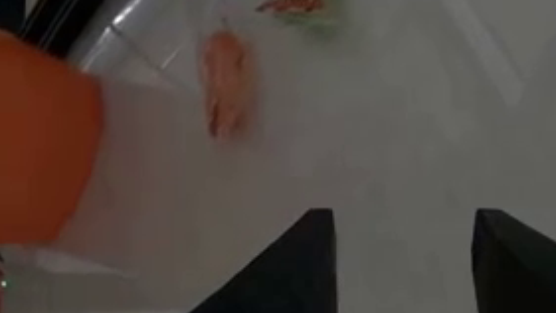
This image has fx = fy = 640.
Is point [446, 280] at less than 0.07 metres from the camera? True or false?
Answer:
False.
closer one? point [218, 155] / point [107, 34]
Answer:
Point [218, 155] is closest.
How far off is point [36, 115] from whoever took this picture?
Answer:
Around 0.335 metres.
